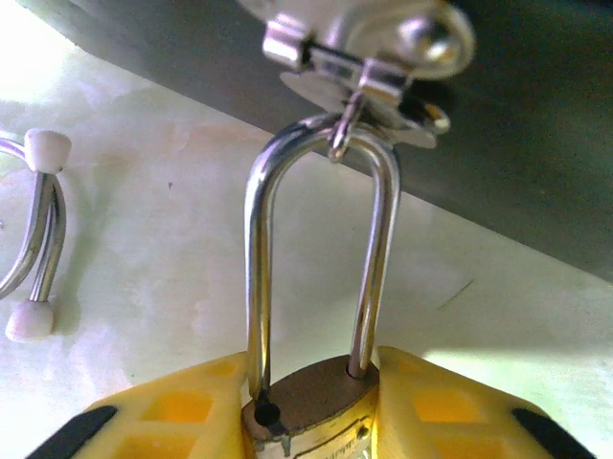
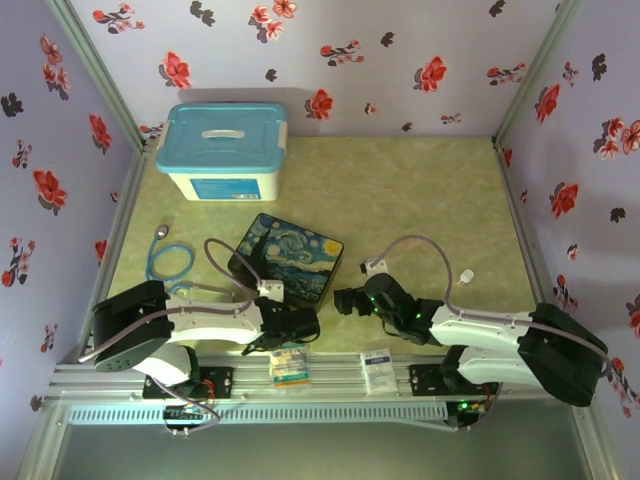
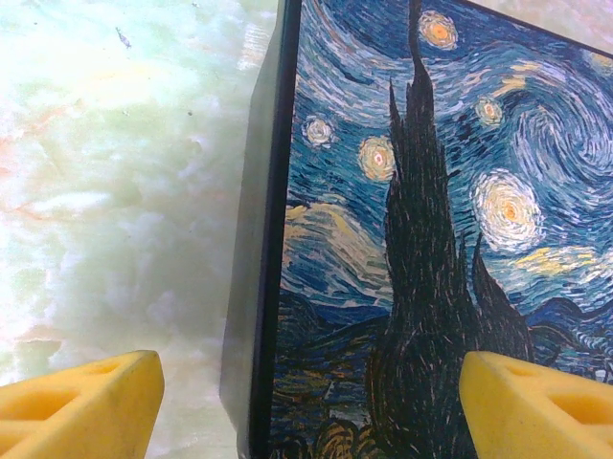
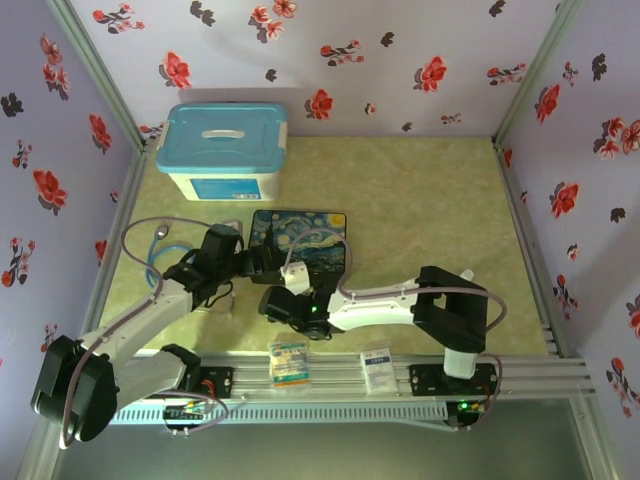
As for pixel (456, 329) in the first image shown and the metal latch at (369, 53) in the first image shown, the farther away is pixel (456, 329) in the first image shown.
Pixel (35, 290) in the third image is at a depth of 15.6cm.
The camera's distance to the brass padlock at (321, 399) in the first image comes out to 7.2cm.
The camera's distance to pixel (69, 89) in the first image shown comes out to 13.0cm.
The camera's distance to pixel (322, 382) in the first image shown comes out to 7.6cm.
